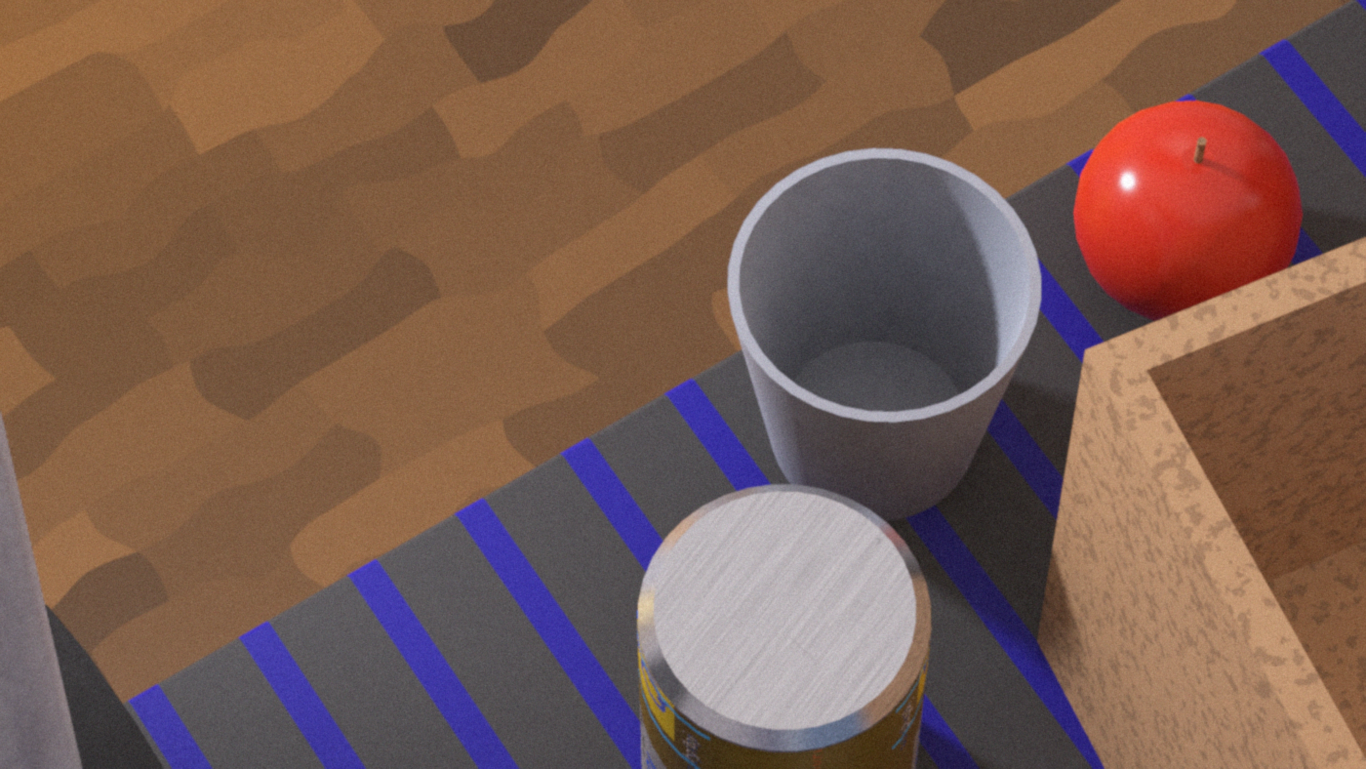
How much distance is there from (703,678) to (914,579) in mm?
60

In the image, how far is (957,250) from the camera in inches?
47.00

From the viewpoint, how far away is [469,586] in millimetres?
1209

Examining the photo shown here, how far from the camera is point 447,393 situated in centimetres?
223.2

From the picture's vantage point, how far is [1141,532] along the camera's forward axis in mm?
1063

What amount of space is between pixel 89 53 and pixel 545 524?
3.835ft

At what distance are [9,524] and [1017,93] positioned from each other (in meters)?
1.55

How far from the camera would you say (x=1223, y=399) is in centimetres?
108.2

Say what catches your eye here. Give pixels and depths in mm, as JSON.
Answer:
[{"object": "can", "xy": [783, 637], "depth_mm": 1080}]

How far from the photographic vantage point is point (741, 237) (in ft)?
3.81

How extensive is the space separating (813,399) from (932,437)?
0.122ft

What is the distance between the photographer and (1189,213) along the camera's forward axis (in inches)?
47.21

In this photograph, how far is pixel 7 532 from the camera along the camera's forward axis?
31.89 inches

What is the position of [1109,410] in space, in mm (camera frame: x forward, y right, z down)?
(1049, 104, 6)

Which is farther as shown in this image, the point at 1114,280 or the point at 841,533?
the point at 1114,280

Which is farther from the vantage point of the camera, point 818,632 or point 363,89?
point 363,89

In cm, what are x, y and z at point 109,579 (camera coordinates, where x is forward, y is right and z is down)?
(218.3, -29.0, 9.8)

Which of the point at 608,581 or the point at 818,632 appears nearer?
the point at 818,632
